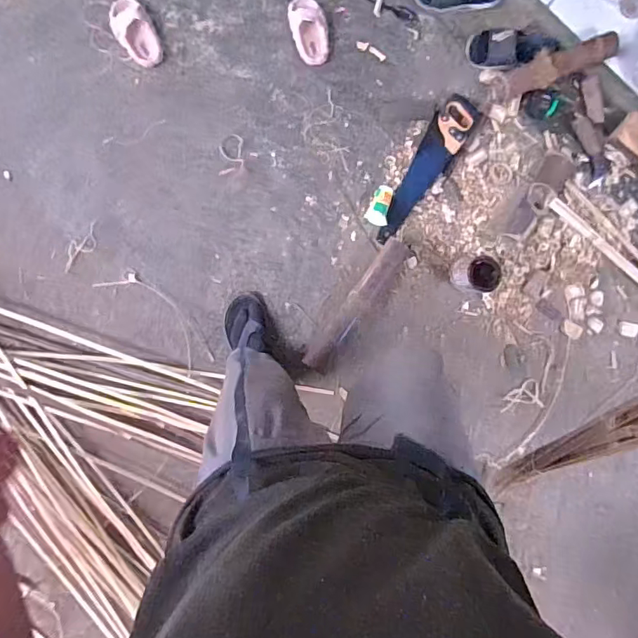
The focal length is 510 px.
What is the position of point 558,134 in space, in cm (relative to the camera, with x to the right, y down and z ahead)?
(71.6, -55.1, 148.7)

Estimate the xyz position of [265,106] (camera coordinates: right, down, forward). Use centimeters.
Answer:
(-15.3, -60.4, 143.1)

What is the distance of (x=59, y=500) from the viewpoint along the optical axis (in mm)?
1377

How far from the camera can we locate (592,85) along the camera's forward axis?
1.465 metres

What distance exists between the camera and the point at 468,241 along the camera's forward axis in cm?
149.4

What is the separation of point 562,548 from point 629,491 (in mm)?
283

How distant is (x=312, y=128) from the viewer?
4.744 ft

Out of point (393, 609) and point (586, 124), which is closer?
point (393, 609)

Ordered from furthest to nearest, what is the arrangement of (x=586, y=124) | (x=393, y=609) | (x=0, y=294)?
(x=586, y=124) → (x=0, y=294) → (x=393, y=609)

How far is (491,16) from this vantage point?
4.701 feet

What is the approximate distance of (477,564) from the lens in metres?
0.331

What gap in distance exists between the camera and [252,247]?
1.448 m

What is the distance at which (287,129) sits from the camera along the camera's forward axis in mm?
1443

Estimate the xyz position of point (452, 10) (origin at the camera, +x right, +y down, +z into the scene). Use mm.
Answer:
(389, -899, 1445)

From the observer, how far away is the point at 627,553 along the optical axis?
156.2 cm

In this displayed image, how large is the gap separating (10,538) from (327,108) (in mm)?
1446

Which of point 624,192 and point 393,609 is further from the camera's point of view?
point 624,192

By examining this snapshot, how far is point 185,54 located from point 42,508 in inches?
50.55

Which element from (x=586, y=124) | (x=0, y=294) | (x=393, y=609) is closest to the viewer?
(x=393, y=609)

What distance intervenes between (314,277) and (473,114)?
0.662 meters

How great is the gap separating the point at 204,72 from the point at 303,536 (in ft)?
4.497

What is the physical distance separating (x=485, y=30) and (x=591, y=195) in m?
0.583
